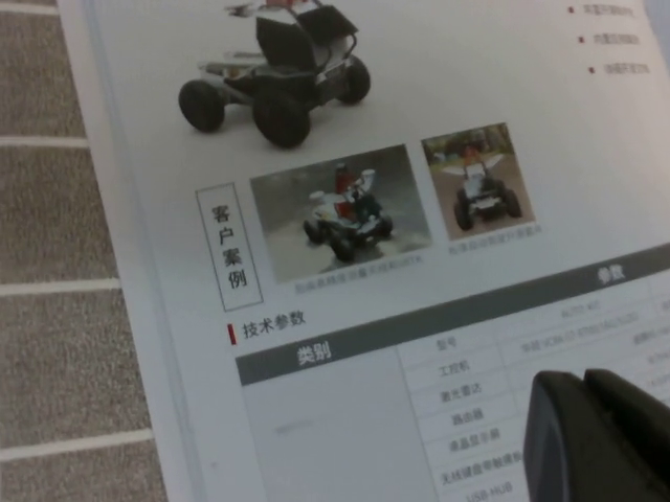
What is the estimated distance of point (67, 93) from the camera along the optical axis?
0.177 metres

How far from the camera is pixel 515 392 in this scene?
182mm

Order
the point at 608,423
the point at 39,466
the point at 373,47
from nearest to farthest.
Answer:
the point at 608,423 < the point at 39,466 < the point at 373,47

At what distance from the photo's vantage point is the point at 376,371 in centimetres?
17.6

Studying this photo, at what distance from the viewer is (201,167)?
7.09 inches

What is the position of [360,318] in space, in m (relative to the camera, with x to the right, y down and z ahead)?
(0.008, 0.017, 0.178)

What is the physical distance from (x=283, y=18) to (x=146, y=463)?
135mm

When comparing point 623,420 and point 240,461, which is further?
point 240,461

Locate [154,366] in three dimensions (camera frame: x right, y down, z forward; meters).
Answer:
(-0.046, 0.028, 0.167)

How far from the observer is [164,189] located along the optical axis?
0.177 meters

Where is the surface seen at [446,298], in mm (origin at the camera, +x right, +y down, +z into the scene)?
(34, 11, 184)

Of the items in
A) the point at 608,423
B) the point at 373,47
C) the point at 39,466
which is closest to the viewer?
the point at 608,423

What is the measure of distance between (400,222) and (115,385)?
0.090 metres

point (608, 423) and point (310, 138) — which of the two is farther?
point (310, 138)

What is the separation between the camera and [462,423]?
0.583 feet

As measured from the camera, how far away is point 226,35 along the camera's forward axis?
19.1cm

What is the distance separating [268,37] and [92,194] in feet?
0.234

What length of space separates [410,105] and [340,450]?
105 mm

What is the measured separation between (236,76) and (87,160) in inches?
1.95

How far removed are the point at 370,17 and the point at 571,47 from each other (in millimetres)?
70

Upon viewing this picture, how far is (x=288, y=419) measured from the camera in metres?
0.170

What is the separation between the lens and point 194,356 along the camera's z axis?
0.555ft

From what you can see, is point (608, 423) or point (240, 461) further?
point (240, 461)
